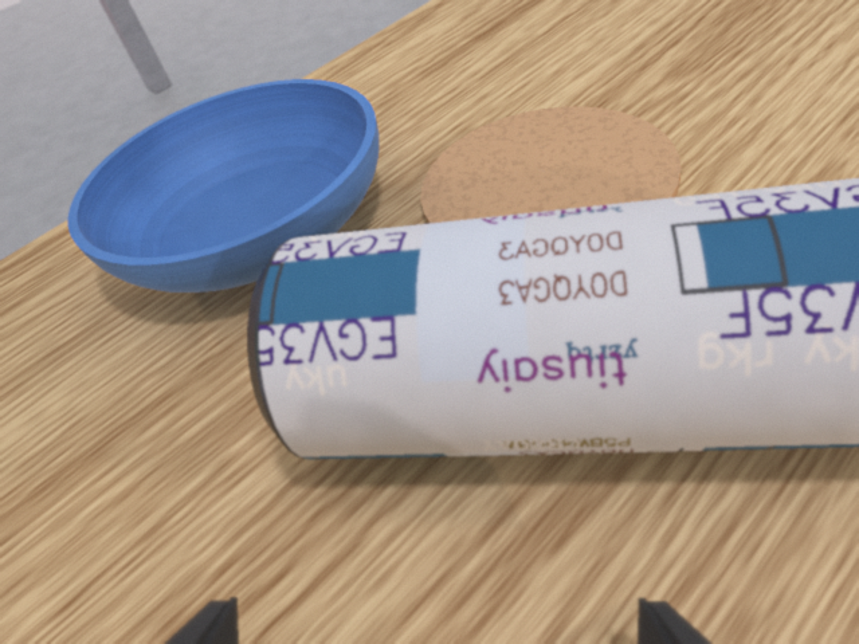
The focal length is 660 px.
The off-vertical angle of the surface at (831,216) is 86 degrees.
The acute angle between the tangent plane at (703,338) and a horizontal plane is 48 degrees.
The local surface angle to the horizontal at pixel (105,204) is 71 degrees.
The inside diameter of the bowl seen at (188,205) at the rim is 10 cm.
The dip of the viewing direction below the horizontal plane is 44 degrees.
